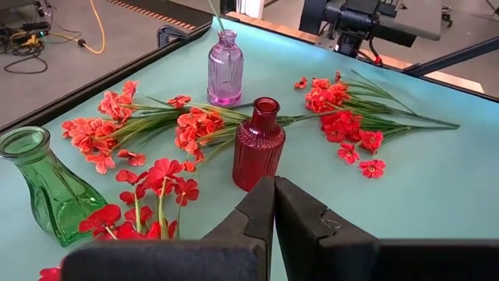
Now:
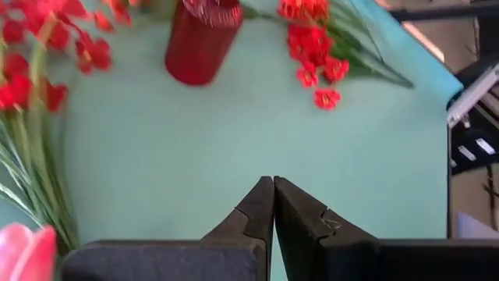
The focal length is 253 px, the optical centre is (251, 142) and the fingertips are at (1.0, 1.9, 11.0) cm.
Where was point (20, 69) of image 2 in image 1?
[148, 216]
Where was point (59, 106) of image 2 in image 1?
[174, 234]
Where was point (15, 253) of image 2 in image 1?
out of view
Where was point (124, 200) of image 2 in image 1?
out of view
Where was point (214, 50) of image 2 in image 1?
[266, 163]
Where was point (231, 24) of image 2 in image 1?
[277, 144]
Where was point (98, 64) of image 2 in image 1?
[191, 197]
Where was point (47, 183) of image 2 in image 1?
out of view
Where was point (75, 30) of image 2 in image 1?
[175, 180]
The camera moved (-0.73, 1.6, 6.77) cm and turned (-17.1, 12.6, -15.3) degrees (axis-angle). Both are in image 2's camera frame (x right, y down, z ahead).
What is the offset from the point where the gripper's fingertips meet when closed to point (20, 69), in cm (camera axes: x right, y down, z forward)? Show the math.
Match in image 1: (148, 216)
Lens distortion: small
Corrected for the turn = (148, 216) rotated by (17.1, -12.6, 15.3) degrees = (72, 103)
Parallax in x = 72 - 20 = 52 px
Pixels from centre = 72 - 251 = -179 px
Depth = (focal length * move right - pixels from centre * move ahead) / parallax = (253 * (-0.73) - (-179) * 6.77) / 52 = (-184.69 - (-1211.83)) / 52 = 1027.14 / 52 = 19.8 cm
Right of the camera ~ -18.3 cm
Down from the camera ~ -5.9 cm
Offset = (right, down, depth) - fingertips = (-18.3, -5.9, 19.8) - (1.0, 1.9, 11.0) = (-19.3, -7.8, 8.8) cm
Between the fingers? no
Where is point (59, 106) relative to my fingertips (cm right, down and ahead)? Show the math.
Match in image 1: (174, 234)
Lens distortion: small
Corrected for the turn = (174, 234) rotated by (17.1, -12.6, 15.3) degrees = (101, 128)
Parallax in x = 101 - 59 = 42 px
Pixels from centre = 101 - 251 = -150 px
Depth = (focal length * move right - pixels from centre * move ahead) / parallax = (253 * (-0.73) - (-150) * 6.77) / 42 = (-184.69 - (-1015.5)) / 42 = 830.81 / 42 = 19.8 cm
Right of the camera ~ -15.2 cm
Down from the camera ~ -2.9 cm
Offset = (right, down, depth) - fingertips = (-15.2, -2.9, 19.8) - (1.0, 1.9, 11.0) = (-16.2, -4.8, 8.8) cm
Between the fingers? no
